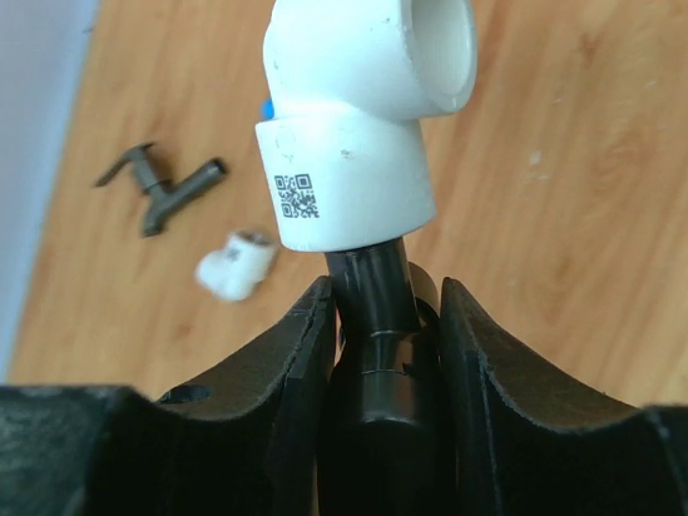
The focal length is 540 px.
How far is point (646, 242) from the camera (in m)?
0.313
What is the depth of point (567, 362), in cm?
33.1
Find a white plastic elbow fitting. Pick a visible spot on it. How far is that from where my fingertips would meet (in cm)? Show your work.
Where the fingertips would meet: pixel (389, 290), depth ≈ 14.9 cm
White plastic elbow fitting: pixel (231, 271), depth ≈ 41.5 cm
Forward = object depth - fingertip depth = 41.5 - 14.9 = 26.6 cm
Right of the fingertips ≈ -12.4 cm
Down from the fingertips ≈ 1.7 cm
Straight-line distance = √(forward² + right² + down²) = √(26.6² + (-12.4)² + 1.7²) = 29.4 cm
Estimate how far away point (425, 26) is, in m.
0.106
